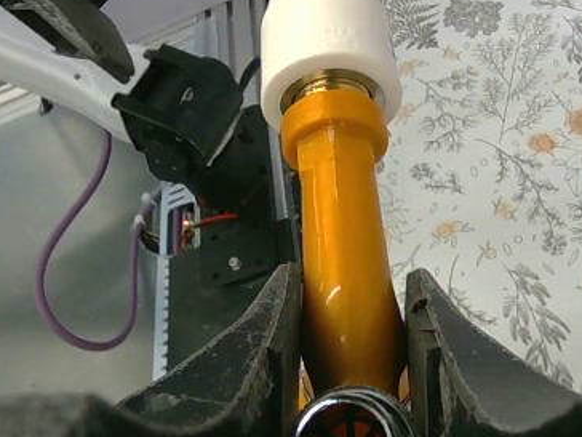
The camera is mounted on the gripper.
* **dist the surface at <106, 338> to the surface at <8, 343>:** 4.4 in.
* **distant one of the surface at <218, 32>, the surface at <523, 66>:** The surface at <218, 32>.
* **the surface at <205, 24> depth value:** 30.5 in.
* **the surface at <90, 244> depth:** 24.9 in.
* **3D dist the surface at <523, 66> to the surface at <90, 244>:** 17.3 in.
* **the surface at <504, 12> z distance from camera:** 22.7 in.
